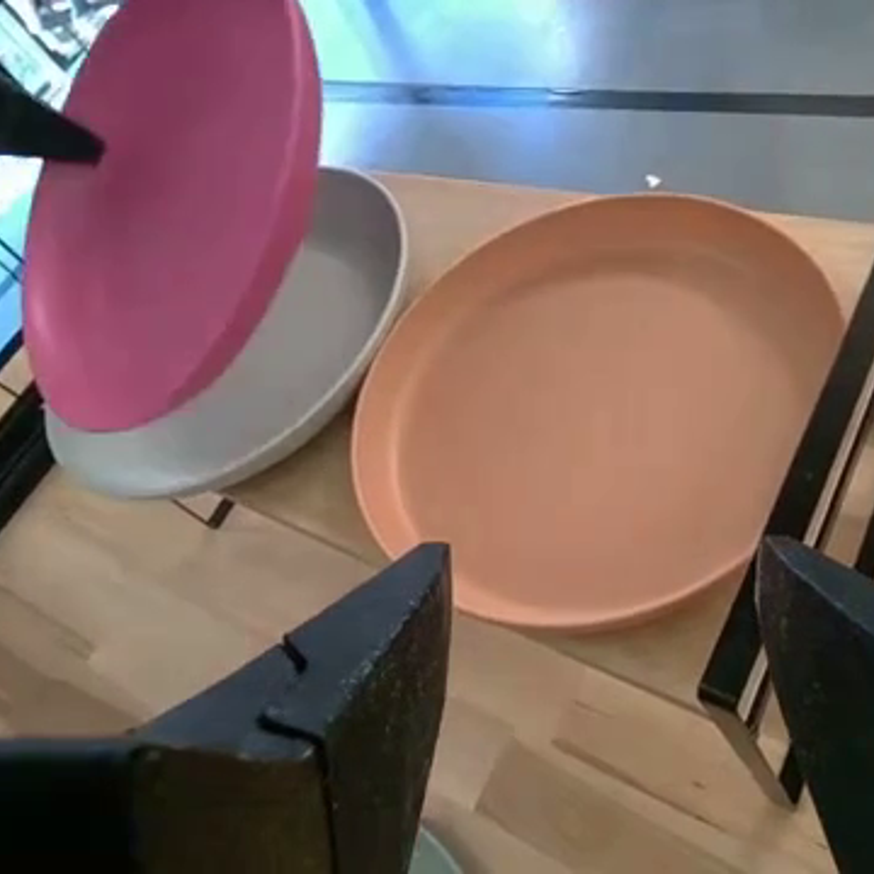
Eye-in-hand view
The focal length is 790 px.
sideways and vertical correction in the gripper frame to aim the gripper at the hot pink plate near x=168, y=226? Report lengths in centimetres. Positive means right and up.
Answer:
[-16.0, 2.4]
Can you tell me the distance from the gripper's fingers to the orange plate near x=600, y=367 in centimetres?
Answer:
20.8
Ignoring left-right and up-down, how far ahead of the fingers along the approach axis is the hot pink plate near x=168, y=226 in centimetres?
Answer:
23.5
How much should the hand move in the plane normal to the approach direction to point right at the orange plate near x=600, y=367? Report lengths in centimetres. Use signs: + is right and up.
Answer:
[1.6, -2.8]
